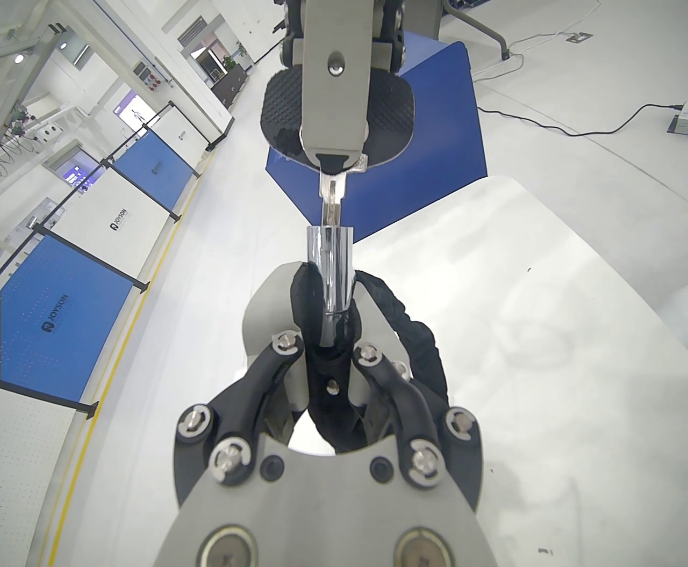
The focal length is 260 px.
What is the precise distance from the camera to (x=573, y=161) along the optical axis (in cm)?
104.3

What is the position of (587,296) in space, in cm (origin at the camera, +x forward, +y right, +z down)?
(29.8, 31.7, 1.0)

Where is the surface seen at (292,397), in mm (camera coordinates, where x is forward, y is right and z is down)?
(87, -13, 37)

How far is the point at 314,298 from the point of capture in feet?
0.351

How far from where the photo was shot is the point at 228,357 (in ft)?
5.109

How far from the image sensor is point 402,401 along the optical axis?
0.238 ft

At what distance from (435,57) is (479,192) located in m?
0.238

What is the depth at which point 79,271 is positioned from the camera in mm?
2498

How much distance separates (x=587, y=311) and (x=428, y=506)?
0.374 m

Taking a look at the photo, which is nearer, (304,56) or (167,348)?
(304,56)

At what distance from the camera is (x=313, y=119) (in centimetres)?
8.3

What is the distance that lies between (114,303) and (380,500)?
3580 mm

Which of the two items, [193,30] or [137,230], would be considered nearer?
[137,230]

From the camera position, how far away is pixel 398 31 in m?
0.099

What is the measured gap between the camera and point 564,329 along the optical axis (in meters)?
0.294

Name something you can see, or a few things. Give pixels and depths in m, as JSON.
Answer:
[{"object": "silver key", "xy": [330, 202], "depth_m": 0.105}, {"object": "chrome cylinder", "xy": [328, 270], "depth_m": 0.105}]

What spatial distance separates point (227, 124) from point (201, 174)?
183.6 cm

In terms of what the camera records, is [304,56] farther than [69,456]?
No
